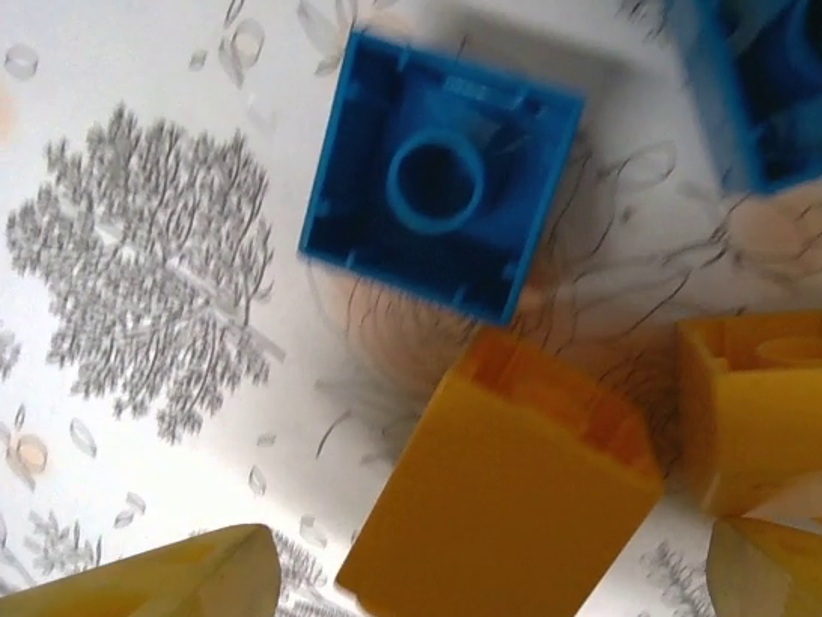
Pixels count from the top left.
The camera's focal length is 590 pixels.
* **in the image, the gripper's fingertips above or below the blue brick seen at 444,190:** below
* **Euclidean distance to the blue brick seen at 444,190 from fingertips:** 56 mm
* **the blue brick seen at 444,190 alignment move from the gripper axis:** left 7 mm, up 53 mm
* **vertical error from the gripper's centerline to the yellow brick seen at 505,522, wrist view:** up 14 mm
